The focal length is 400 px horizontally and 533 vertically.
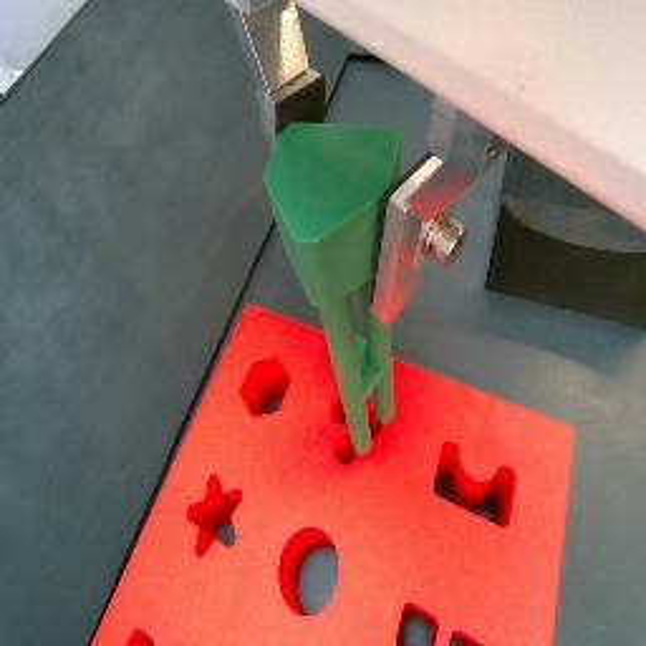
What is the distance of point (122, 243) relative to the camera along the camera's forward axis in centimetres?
31.9

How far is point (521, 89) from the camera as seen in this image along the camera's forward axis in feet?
0.201

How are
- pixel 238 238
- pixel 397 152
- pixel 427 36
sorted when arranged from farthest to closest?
pixel 238 238
pixel 397 152
pixel 427 36

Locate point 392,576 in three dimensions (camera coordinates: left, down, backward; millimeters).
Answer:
(-42, 103, -214)

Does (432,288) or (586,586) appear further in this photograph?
(432,288)

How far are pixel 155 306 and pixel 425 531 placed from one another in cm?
24.3

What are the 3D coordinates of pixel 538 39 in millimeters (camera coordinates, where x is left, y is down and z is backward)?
(-35, -33, -61)

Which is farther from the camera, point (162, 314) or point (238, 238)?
point (238, 238)

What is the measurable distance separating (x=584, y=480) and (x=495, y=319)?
0.347 ft

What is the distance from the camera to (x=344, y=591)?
0.216 metres

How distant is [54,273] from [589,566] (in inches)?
15.38

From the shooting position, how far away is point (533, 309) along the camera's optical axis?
0.316 m

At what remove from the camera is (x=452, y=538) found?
0.216 meters

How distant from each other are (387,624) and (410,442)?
76 mm

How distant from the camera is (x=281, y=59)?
0.126 metres

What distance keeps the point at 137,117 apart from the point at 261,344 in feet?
0.622

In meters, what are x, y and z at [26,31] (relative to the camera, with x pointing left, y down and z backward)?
(0.528, -0.404, -0.718)

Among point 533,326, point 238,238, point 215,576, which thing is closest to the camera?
point 215,576

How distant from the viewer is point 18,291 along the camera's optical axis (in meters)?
0.277

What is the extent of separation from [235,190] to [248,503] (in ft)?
0.754

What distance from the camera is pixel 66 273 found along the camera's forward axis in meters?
0.294

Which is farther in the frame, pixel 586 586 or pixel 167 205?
pixel 167 205

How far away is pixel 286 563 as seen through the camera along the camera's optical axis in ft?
0.791
